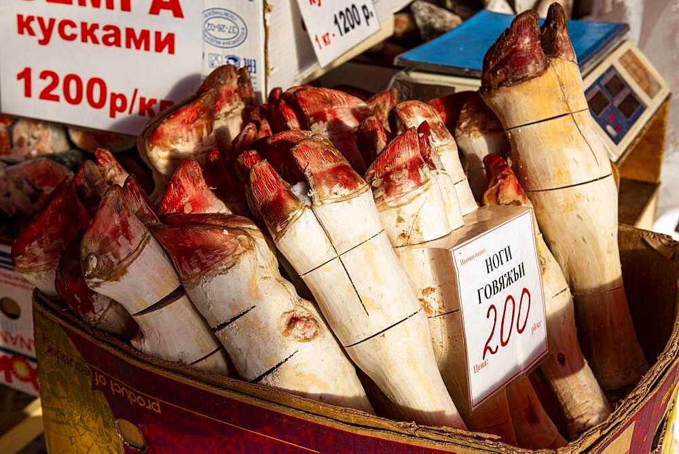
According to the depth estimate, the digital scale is 124.0 cm from the camera.
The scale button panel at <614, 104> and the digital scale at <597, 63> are 5.8 cm apart.
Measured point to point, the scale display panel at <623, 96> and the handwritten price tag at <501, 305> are 47.7 cm apart.
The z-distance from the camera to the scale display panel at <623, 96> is 123.6 cm.
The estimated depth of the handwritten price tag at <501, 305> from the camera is 85.5 cm.
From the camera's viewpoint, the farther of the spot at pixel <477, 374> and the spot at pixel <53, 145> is the spot at pixel <53, 145>.
